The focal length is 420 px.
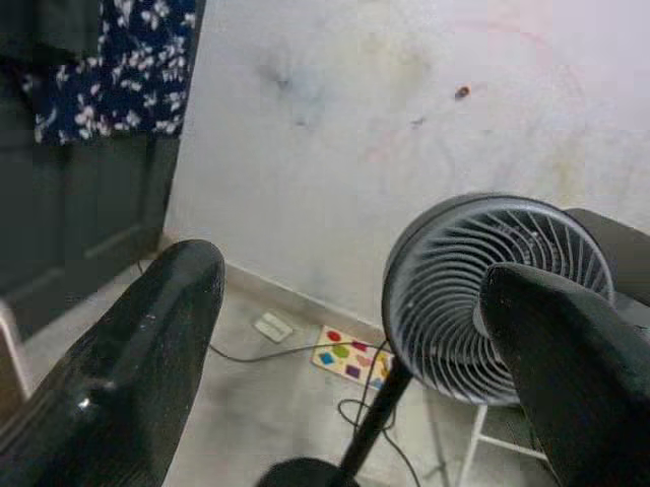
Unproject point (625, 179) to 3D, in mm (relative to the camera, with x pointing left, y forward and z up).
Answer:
(-798, 1096, 167)

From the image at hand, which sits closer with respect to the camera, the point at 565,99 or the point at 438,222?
the point at 438,222

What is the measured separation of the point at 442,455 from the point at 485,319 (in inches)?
45.55

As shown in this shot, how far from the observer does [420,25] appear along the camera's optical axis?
40.59 inches

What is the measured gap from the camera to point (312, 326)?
1.339 m

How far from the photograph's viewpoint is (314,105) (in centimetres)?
115.5

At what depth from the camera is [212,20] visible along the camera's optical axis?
3.662 feet

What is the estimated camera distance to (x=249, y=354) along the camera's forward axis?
115.3cm

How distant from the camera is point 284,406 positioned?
3.425ft

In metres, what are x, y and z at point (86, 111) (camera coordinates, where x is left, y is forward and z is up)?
(0.456, 0.781, 0.248)

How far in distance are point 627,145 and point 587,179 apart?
11.8 centimetres

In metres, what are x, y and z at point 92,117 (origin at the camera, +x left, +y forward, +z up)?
(0.455, 0.799, 0.242)

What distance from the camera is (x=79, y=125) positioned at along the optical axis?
2.549ft

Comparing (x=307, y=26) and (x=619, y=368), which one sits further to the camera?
(x=307, y=26)

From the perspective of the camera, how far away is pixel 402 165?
117.9cm

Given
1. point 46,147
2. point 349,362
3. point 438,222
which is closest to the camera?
point 438,222

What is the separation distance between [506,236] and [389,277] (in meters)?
0.141

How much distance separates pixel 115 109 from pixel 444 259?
2.509ft

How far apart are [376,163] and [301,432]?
74.3cm

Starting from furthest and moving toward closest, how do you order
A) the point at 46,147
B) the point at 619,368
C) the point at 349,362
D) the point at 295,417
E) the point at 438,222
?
the point at 349,362, the point at 295,417, the point at 46,147, the point at 438,222, the point at 619,368

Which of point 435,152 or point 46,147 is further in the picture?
point 435,152

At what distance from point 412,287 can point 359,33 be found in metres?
0.819

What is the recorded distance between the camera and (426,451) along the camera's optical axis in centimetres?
107.8
